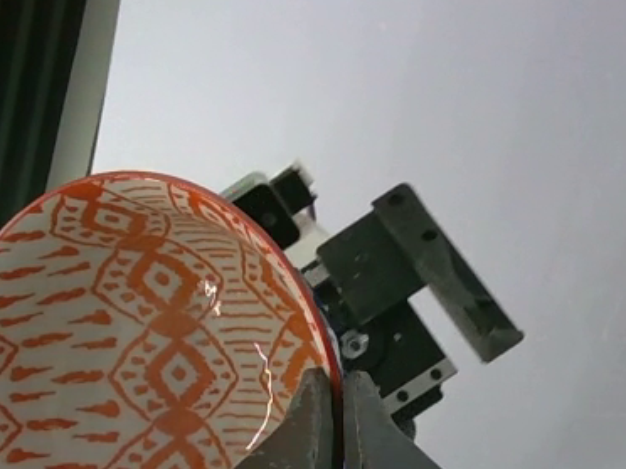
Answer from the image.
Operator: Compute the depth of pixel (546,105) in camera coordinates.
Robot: About 77.1 cm.
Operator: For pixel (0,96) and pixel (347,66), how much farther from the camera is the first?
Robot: Just about 144.4 cm.
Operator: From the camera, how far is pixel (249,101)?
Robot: Maybe 86.5 cm.
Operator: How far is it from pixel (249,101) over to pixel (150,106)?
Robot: The distance is about 13.9 cm.
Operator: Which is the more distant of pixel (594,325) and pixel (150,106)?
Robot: Pixel (150,106) lies farther out.
